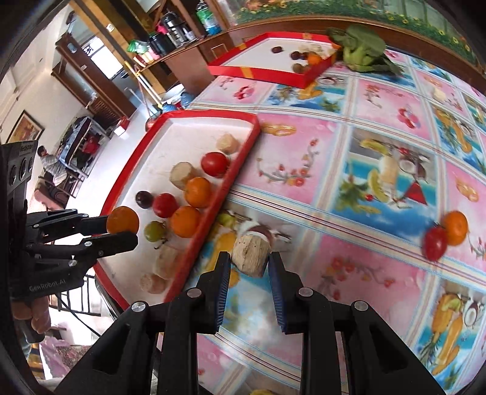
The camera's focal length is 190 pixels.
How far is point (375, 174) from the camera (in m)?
0.167
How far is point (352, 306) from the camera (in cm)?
6.6
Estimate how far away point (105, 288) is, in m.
0.184
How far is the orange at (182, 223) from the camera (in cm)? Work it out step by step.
True span ≈ 3.5 cm
Opposite edges: (177, 235), (192, 206)
Span in pixels = √((192 - 177)² + (235 - 206)²) = 33 px
Distance = focal length · true span / span in pixels = 190 · 3.5 / 33 = 20.2 cm
